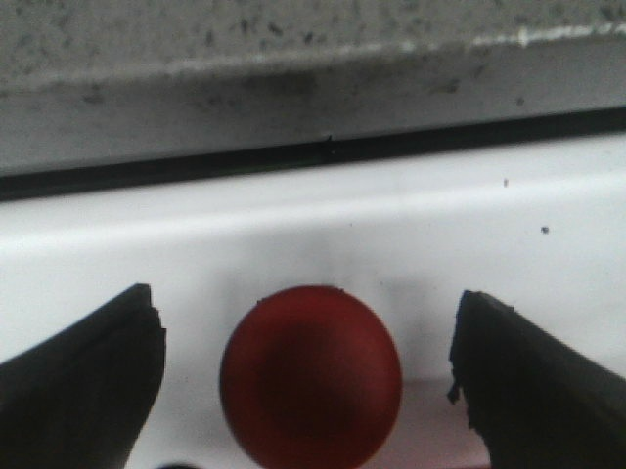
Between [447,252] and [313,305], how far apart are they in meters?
0.09

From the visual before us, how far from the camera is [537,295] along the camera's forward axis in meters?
0.18

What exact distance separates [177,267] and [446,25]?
0.13 metres

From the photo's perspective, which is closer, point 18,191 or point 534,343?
point 534,343

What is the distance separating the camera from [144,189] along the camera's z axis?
187 millimetres

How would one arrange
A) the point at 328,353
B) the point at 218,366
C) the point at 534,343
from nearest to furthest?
the point at 534,343
the point at 328,353
the point at 218,366

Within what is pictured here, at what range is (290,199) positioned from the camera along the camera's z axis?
7.34 inches

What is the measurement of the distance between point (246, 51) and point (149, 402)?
0.08 metres

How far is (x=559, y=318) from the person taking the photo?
179mm

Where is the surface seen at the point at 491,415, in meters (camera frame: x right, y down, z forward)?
(0.035, 0.040, 0.095)

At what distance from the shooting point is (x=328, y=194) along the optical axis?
0.19 meters

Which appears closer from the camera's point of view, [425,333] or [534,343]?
[534,343]

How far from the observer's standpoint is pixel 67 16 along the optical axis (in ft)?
0.31

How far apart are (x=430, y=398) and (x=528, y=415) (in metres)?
0.09

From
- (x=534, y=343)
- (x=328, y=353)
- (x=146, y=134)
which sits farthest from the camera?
(x=146, y=134)

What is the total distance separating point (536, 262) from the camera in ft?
0.60

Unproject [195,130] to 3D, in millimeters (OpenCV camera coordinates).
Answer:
(-31, -21, 125)

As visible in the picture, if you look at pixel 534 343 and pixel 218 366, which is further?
pixel 218 366

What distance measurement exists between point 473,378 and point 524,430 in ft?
0.06

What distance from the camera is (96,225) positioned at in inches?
7.20

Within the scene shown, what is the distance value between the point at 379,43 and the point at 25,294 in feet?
0.52

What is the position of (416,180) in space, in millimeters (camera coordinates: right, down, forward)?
(40, -13, 189)

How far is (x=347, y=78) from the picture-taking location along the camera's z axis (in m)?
0.10
